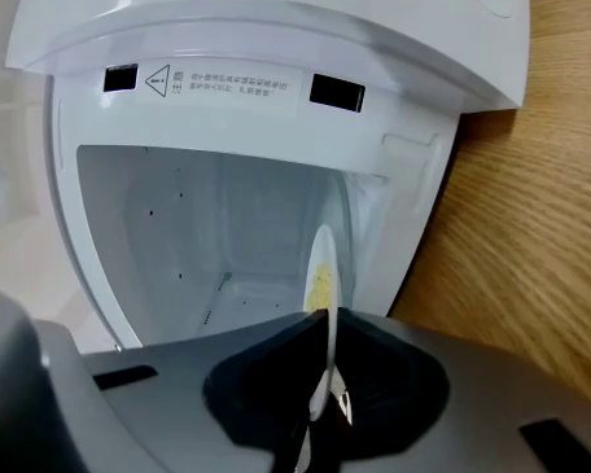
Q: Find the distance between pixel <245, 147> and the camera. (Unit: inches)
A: 3.1 inches
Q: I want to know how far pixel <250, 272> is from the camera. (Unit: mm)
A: 425 millimeters
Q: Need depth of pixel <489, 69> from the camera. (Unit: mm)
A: 34 millimeters
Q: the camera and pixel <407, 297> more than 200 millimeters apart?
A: no
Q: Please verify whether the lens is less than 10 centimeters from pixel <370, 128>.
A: yes
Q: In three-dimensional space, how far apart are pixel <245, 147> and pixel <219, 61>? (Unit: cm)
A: 3.7 centimeters
